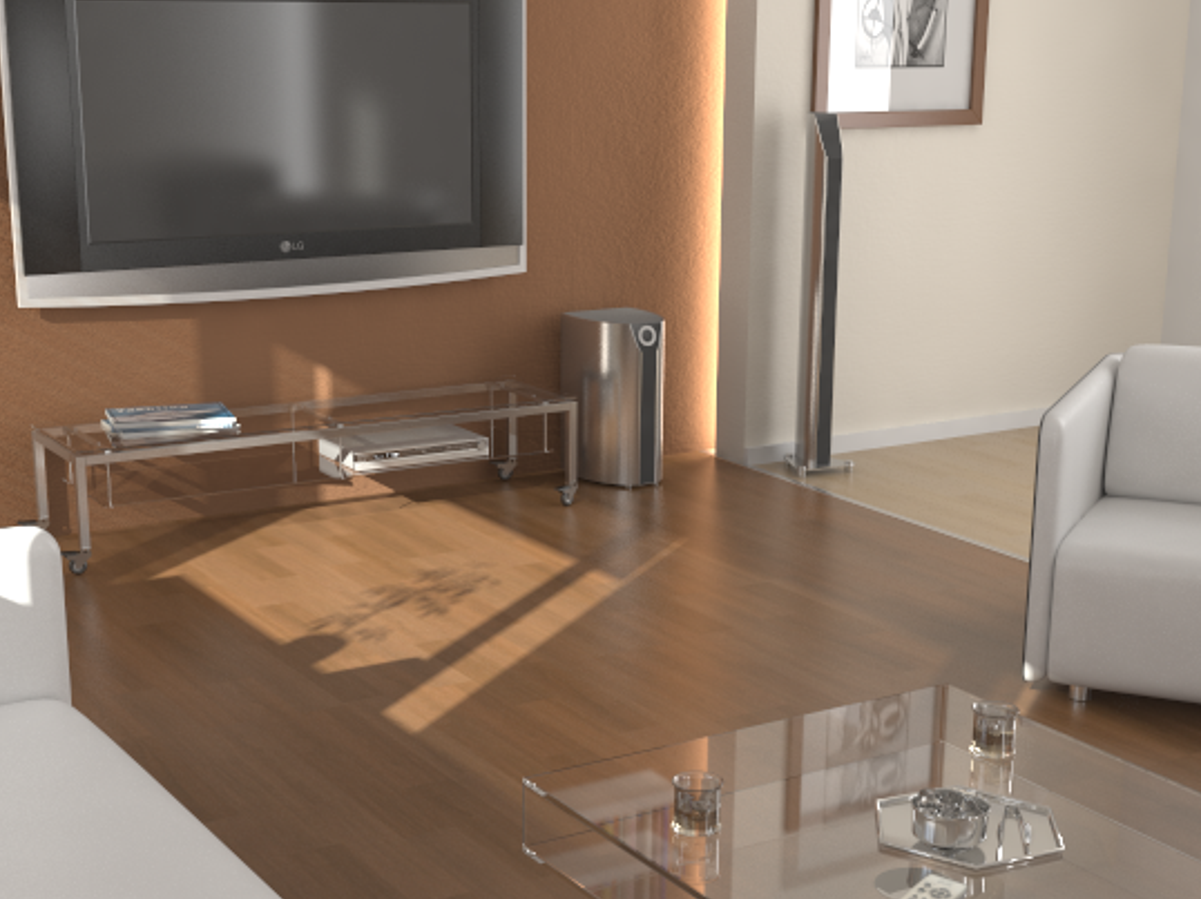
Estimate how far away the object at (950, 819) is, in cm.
294.8
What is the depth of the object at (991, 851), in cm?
300.7
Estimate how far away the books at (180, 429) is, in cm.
555.4
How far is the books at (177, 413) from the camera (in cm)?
554.7
